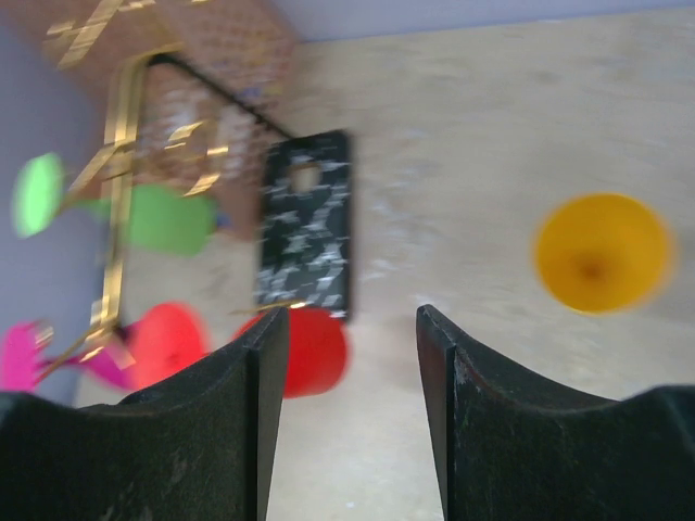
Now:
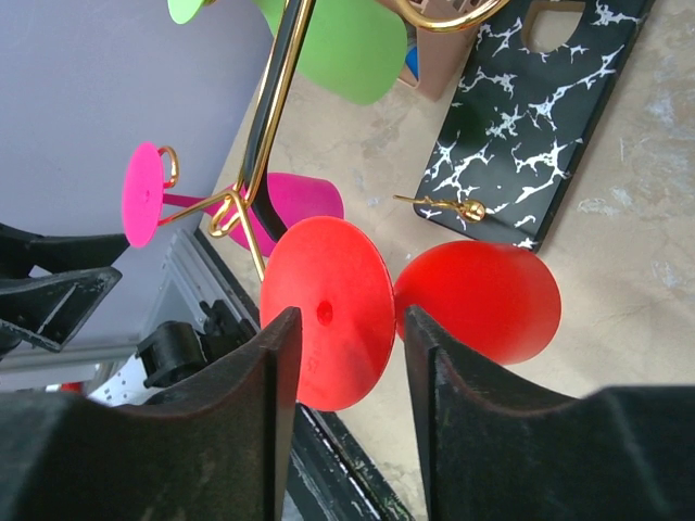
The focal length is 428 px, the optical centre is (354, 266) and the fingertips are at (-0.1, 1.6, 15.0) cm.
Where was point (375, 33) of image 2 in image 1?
[180, 209]
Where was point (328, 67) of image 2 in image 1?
[152, 239]
